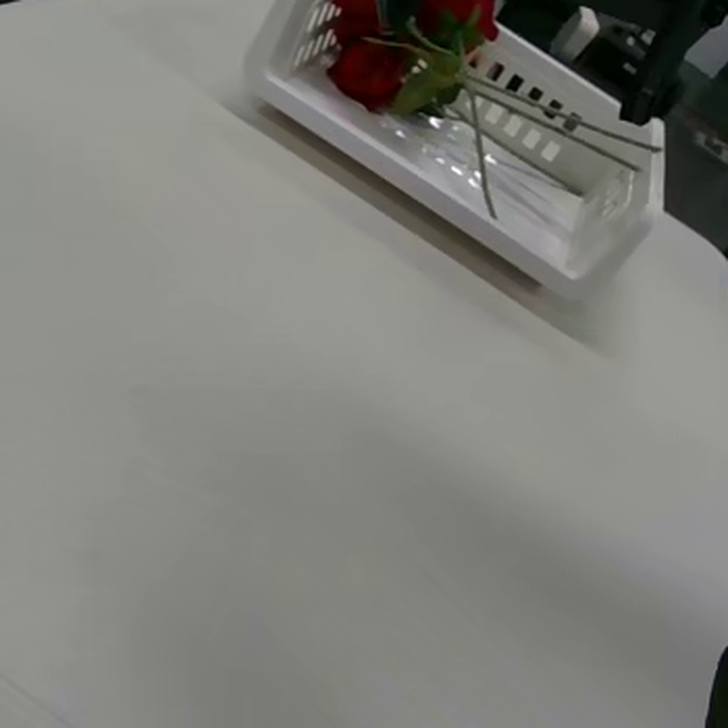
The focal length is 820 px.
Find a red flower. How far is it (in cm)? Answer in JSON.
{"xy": [373, 78], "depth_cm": 77.7}
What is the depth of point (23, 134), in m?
0.555
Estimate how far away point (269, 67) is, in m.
0.702
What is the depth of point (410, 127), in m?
0.826
